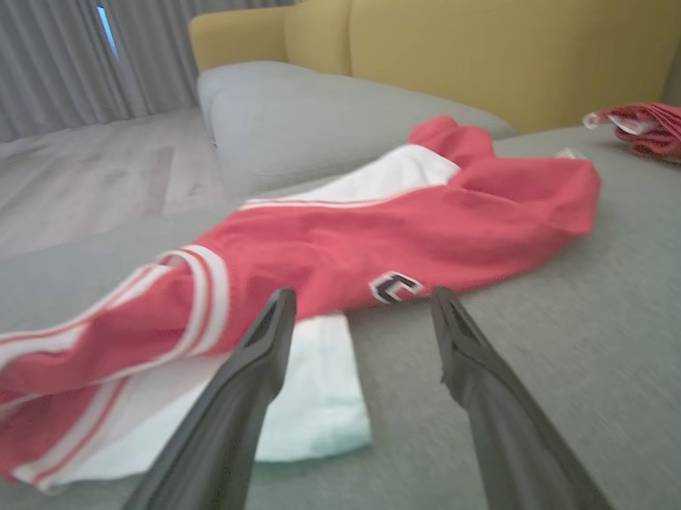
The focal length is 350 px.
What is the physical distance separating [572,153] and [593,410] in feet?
1.076

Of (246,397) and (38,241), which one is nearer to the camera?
(246,397)

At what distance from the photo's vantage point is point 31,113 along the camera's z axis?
2839 millimetres

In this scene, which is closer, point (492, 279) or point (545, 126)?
point (492, 279)

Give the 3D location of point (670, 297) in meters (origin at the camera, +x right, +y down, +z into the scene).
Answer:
(0.185, 0.023, 0.178)

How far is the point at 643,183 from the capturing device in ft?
0.944

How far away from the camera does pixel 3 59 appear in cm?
262.9

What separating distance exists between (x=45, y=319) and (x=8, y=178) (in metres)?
2.360

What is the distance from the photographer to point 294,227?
0.696ft

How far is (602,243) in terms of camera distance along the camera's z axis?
21.8cm

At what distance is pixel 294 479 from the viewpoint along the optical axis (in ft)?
0.413

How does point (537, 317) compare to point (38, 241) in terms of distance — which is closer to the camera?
point (537, 317)

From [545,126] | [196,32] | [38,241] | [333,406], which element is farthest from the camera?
[196,32]

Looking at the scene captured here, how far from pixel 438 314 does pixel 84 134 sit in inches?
132.49

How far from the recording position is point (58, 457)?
140 mm

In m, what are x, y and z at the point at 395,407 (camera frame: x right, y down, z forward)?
(0.024, 0.065, 0.144)

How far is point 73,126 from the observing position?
2.975m

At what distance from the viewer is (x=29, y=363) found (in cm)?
13.4

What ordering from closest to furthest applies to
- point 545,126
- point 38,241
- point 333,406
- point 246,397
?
point 246,397, point 333,406, point 545,126, point 38,241

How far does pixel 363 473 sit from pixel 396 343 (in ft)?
0.205

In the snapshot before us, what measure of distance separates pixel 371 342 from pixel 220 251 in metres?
0.097

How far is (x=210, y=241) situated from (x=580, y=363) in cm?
20.5

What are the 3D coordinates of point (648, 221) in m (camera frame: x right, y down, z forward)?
(0.226, -0.025, 0.237)
